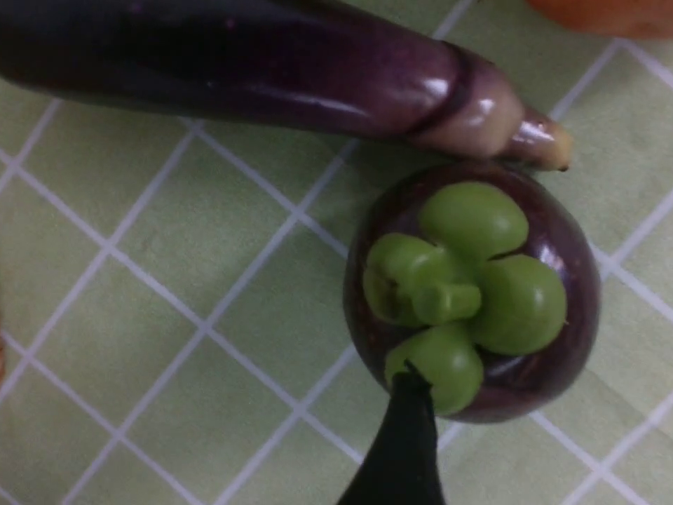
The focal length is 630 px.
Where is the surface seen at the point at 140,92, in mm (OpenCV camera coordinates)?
(-45, -37, 149)

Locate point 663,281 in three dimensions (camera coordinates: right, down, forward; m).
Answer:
(0.091, 0.008, 0.173)

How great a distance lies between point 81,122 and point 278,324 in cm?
8.7

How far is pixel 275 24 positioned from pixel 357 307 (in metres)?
0.064

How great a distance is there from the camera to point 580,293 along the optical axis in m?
0.133

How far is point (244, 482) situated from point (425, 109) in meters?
0.126

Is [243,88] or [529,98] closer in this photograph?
[243,88]

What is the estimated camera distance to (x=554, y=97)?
0.176m

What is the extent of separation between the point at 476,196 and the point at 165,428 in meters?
0.130

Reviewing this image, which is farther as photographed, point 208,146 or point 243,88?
point 208,146

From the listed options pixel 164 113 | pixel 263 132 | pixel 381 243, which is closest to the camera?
pixel 381 243

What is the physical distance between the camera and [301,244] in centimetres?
19.0

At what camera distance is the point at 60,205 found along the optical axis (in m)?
0.202

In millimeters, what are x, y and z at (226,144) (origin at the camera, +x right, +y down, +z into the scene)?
(-33, -32, 192)

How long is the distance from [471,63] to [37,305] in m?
0.151

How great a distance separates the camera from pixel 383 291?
4.98 inches

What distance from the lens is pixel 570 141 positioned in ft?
0.542

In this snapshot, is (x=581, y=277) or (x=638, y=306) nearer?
(x=581, y=277)

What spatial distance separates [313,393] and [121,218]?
0.080m

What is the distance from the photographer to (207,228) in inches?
7.67

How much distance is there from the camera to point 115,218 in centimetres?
20.0

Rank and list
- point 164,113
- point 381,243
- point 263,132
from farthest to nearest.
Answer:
point 263,132, point 164,113, point 381,243

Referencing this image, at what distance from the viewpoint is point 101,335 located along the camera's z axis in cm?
20.3
